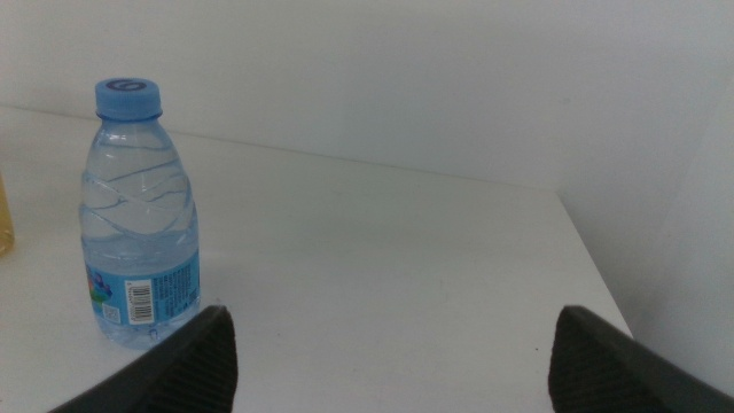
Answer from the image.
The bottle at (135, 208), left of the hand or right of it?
I'd say left.
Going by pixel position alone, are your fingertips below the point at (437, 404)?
No.
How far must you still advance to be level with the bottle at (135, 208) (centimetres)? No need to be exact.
17 cm or so.
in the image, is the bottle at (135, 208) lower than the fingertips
No.
